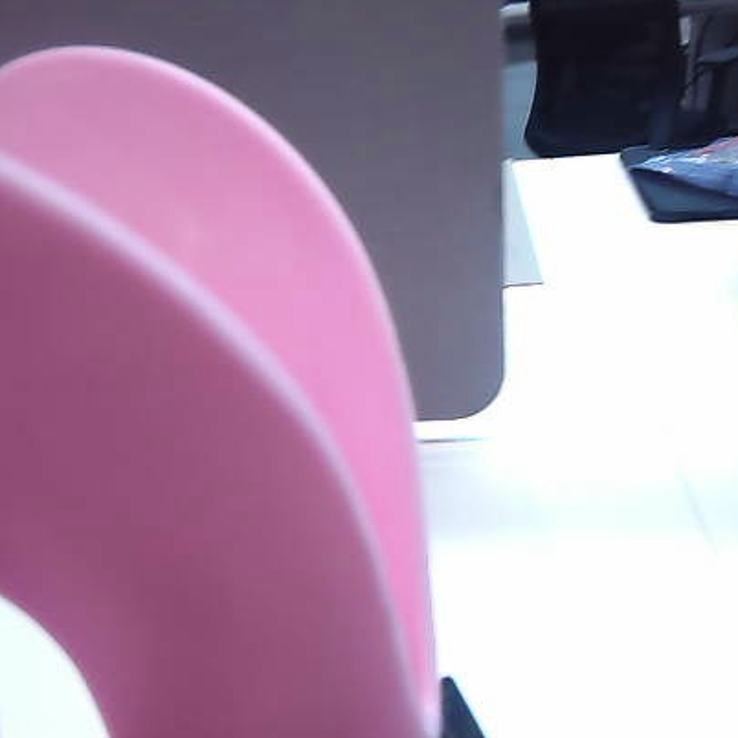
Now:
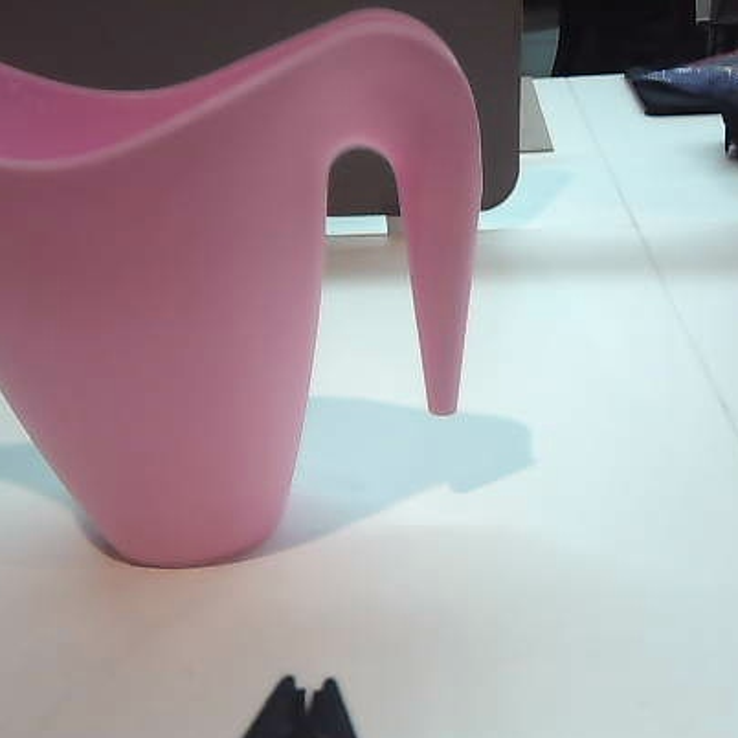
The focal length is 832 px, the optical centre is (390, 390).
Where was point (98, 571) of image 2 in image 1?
out of view
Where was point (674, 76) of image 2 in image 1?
[681, 166]
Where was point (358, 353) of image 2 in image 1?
hidden
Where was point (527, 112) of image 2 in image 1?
[511, 223]
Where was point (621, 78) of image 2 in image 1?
[615, 160]
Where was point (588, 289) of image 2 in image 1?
[616, 574]
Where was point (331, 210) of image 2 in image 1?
hidden
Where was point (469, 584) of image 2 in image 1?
out of view
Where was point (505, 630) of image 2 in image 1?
out of view
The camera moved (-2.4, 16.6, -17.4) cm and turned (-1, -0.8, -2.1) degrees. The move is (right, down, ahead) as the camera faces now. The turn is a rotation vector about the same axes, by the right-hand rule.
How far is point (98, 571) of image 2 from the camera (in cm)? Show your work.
In image 1: out of view, so can't triangulate
Estimated depth ≈ 36.8 cm
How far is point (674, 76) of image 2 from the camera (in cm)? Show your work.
In image 1: (681, 166)
Lens distortion: small
Corrected for the turn = (681, 166) rotated by (1, 0.8, 2.1) degrees = (704, 160)
Shift in y = 160 - 76 = 84 px
Pixels from centre = 160 - 390 = -230 px
Depth = (focal length · move down - pixels from centre · move ahead) / shift = (832 · 16.6 - (-230) · (-17.4)) / 84 = (13811.2 - 4002) / 84 = 9809.2 / 84 = 116.8 cm
